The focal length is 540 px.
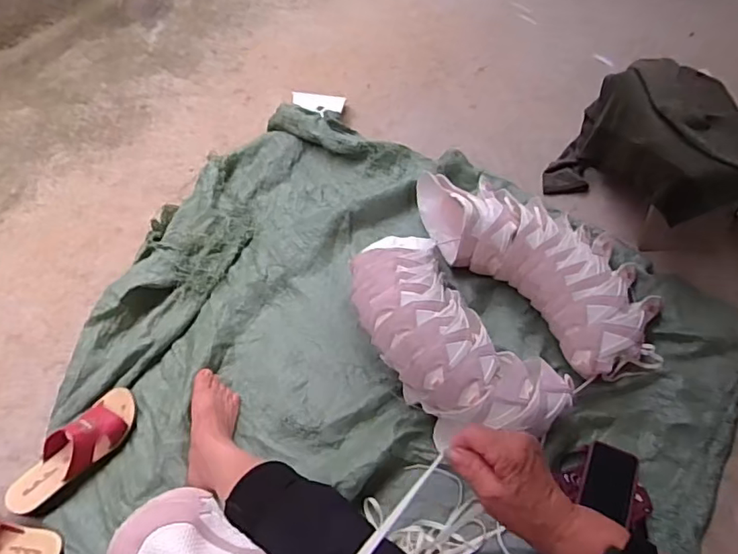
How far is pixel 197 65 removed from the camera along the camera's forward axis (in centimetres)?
170.5

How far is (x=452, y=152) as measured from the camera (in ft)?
4.361

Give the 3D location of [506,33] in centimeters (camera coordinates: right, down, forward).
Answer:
(44.1, -77.2, 167.1)

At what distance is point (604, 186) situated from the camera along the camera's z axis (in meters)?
1.239

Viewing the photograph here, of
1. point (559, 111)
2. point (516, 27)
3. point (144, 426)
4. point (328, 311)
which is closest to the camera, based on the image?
point (144, 426)

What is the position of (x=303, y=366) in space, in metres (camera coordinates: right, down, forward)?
(-0.123, 0.170, 1.042)

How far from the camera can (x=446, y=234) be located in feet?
3.899

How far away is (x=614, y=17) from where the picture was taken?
171.9 centimetres

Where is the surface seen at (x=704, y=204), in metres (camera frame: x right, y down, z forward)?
(0.669, -0.145, 1.012)

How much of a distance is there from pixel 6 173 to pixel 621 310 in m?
1.500

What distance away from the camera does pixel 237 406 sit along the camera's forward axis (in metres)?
0.992

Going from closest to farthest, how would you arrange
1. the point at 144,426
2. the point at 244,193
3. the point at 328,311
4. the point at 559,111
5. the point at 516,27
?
the point at 144,426 → the point at 328,311 → the point at 244,193 → the point at 559,111 → the point at 516,27

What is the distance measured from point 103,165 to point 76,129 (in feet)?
0.653

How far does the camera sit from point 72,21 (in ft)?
6.207

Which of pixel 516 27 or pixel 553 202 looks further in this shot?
pixel 516 27

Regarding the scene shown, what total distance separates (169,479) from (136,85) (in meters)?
1.215

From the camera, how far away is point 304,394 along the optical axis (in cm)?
99.7

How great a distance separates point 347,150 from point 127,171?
0.562m

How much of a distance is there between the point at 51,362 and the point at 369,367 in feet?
2.025

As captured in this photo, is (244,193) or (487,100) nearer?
(244,193)

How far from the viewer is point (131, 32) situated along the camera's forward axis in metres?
1.839

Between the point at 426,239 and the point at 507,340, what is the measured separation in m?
0.292

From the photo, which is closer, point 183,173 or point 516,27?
point 183,173
